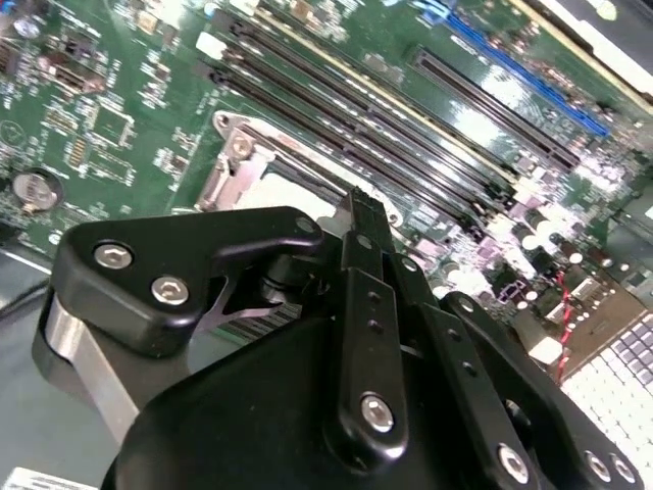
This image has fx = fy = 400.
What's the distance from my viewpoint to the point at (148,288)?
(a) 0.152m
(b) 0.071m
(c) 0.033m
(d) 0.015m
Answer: b
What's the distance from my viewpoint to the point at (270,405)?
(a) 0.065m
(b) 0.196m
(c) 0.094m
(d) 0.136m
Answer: a
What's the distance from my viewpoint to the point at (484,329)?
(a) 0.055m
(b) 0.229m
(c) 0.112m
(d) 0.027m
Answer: c
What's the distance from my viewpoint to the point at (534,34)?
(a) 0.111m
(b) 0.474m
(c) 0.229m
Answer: a
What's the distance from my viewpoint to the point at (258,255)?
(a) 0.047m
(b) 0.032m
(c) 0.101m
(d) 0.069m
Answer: c
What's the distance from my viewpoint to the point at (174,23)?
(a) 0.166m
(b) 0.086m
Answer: a
